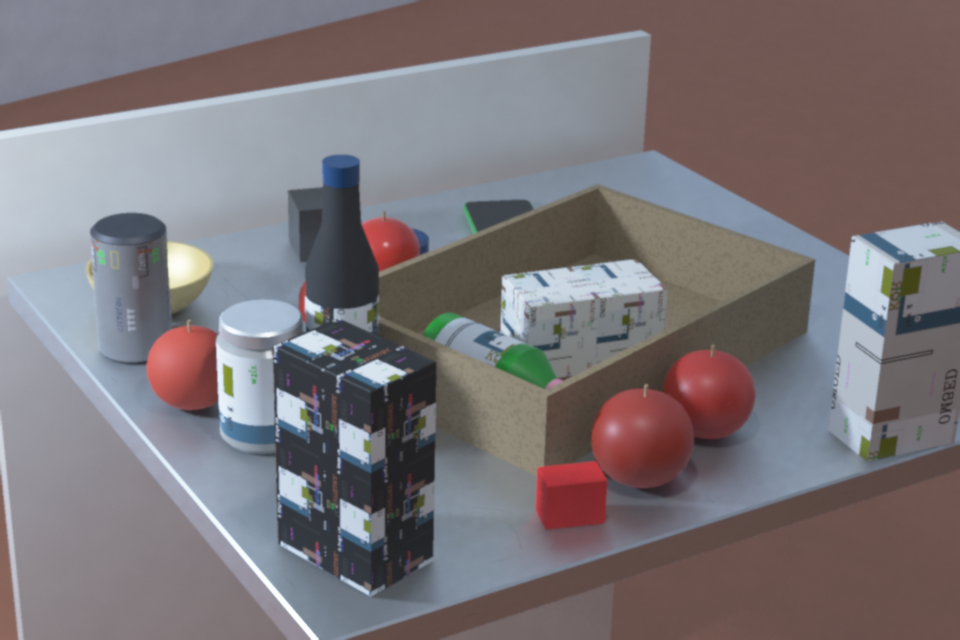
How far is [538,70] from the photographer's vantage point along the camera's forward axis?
2.073m

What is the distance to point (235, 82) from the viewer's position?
4773 mm

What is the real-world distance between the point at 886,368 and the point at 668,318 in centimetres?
30.7

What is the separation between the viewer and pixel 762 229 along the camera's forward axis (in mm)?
1950

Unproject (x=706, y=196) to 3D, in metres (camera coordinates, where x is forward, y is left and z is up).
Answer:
(2.031, -0.250, 0.136)

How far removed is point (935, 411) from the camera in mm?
1518

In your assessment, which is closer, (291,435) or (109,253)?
(291,435)

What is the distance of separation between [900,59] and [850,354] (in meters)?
3.761

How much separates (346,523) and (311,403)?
0.091m

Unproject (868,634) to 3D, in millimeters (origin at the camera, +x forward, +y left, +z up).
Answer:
(2636, -557, -451)

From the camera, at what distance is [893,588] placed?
2.743 metres

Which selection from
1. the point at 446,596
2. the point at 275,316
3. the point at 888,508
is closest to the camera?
the point at 446,596

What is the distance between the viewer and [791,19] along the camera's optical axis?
5.416 metres

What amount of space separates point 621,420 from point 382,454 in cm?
23.5

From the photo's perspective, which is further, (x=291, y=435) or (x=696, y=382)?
(x=696, y=382)

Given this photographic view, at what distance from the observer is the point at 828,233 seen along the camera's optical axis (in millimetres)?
3964

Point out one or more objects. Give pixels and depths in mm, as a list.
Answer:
- box [899, 343]: 1470 mm
- jar [251, 370]: 1459 mm

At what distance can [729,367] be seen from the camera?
1510mm
